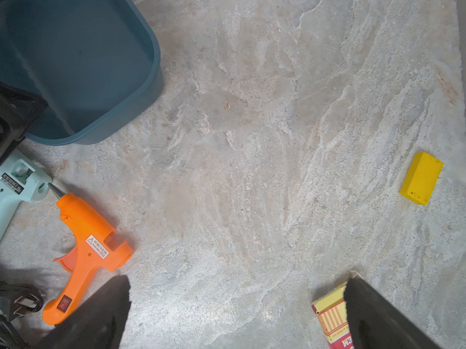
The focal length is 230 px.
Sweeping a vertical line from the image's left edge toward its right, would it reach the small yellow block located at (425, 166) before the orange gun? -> No
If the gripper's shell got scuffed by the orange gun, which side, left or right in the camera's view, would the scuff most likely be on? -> Left
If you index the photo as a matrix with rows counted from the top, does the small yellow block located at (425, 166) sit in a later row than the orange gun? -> No
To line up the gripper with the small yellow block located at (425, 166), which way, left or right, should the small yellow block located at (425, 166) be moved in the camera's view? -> Left
